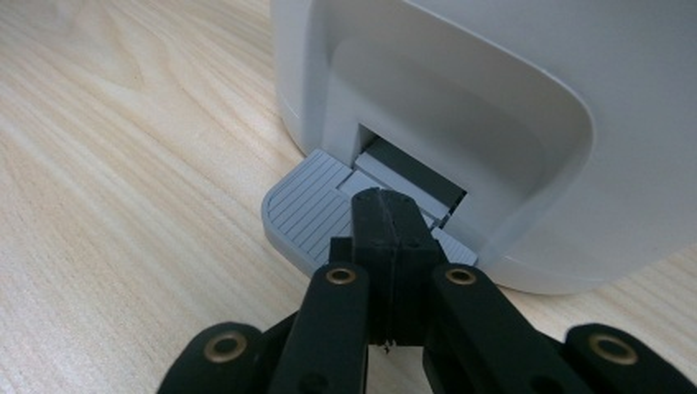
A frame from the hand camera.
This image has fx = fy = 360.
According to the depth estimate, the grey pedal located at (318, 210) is 11.9 centimetres from the camera.
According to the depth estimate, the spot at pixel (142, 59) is 17.2 centimetres from the camera.
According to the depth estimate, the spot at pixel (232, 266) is 11.5 centimetres from the camera.
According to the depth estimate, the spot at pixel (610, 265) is 9.5 centimetres from the camera.
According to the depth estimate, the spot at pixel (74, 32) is 17.7 centimetres from the camera.
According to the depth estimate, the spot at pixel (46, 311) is 10.0 centimetres from the camera.
